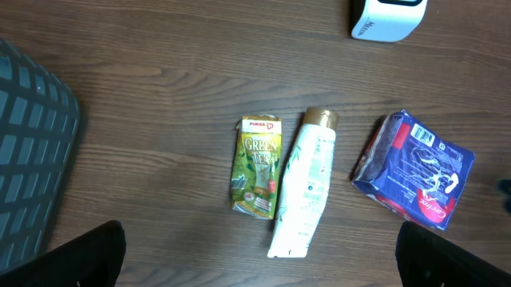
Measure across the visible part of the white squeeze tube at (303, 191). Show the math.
Actual span ≈ 20.4 cm
Edges: (291, 256), (320, 108)
Span in the image = √((320 - 291)² + (256 - 108)²) = 151 px
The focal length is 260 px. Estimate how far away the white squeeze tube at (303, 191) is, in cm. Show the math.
Depth = focal length · actual span / span in the image = 260 · 20.4 / 151 = 35.1 cm
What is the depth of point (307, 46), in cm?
40.7
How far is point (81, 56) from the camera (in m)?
0.373
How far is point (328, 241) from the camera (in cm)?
38.4
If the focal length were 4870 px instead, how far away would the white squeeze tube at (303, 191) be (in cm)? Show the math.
Depth = focal length · actual span / span in the image = 4870 · 20.4 / 151 = 657.9 cm
